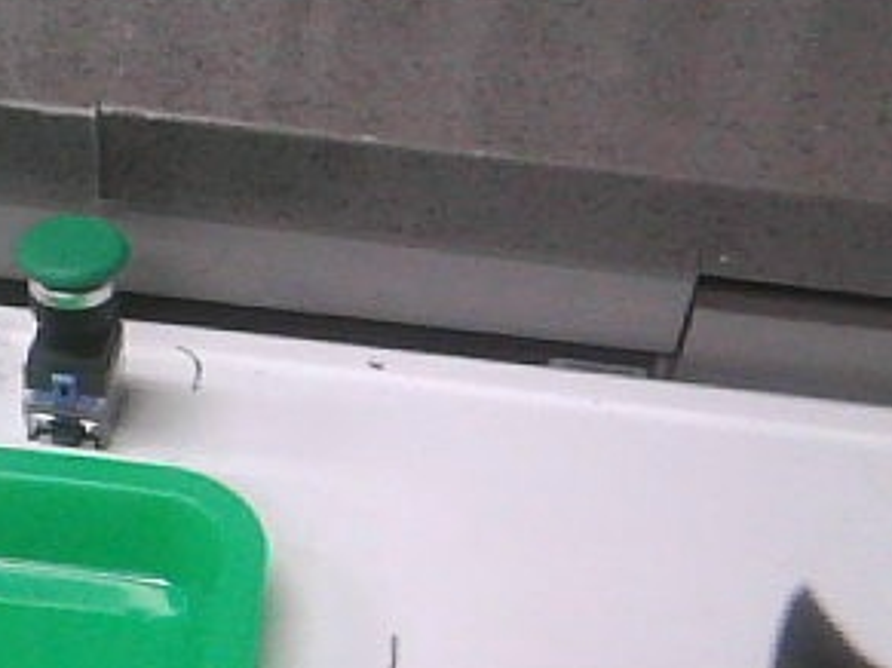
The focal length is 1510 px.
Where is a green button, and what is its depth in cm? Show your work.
Location: (68, 255)
Edges: (19, 252), (130, 252)
Size in pixels = 130 − 19 = 111 px
Actual size ≈ 3.6 cm
Depth = focal length × actual size ÷ size in pixels = 1510 × 3.6 ÷ 111 = 49.0 cm
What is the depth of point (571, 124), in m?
0.555
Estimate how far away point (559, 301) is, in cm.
58.2
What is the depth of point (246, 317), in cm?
60.3
